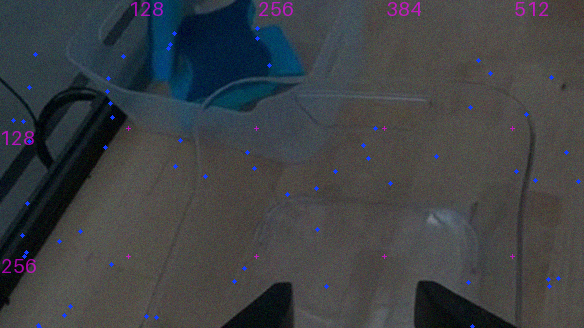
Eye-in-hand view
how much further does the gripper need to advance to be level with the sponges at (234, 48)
0.283 m
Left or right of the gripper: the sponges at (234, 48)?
left
